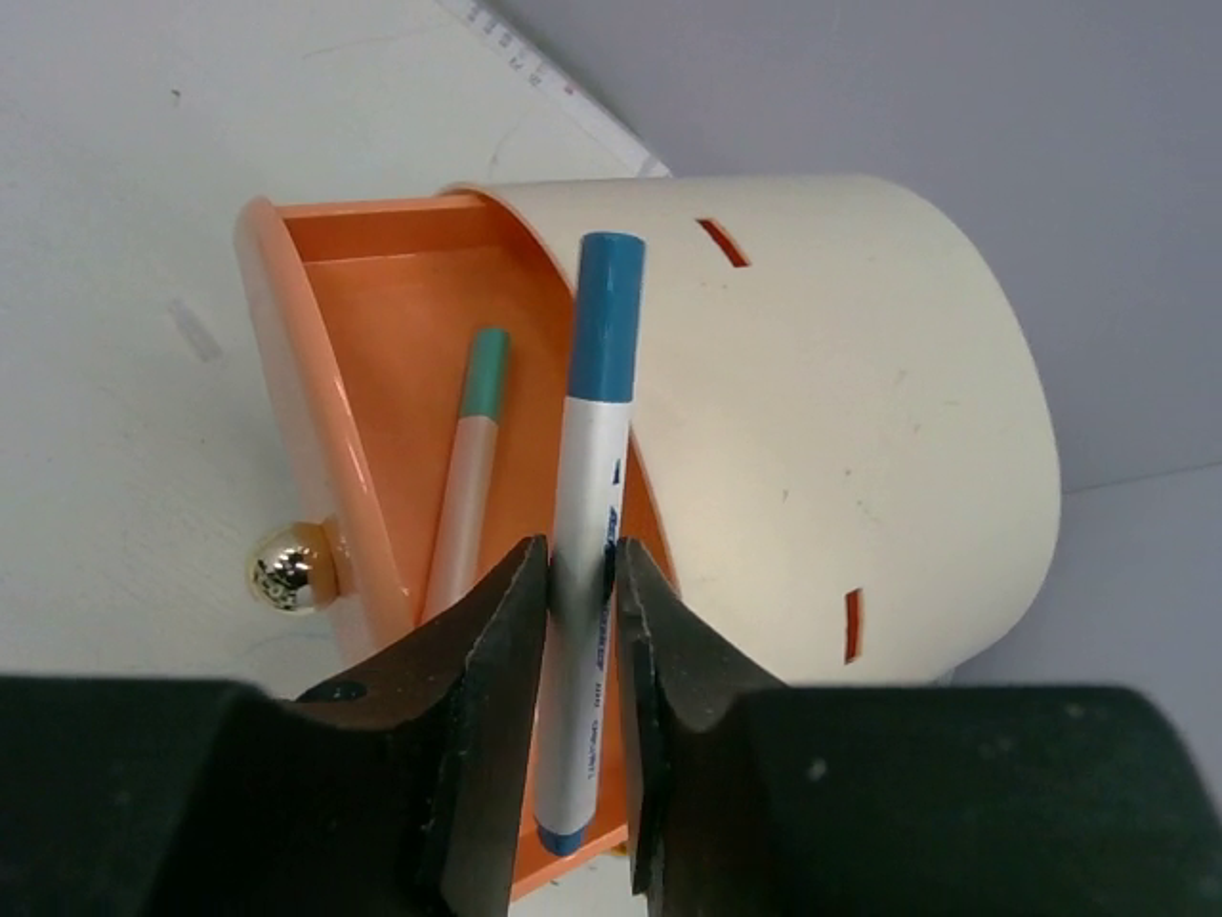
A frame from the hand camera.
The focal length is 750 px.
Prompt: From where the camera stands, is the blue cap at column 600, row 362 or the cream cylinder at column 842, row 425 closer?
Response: The blue cap is closest.

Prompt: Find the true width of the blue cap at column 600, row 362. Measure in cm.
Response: Best guess: 1.2 cm.

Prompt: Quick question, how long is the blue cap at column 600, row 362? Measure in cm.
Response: close to 3.0 cm

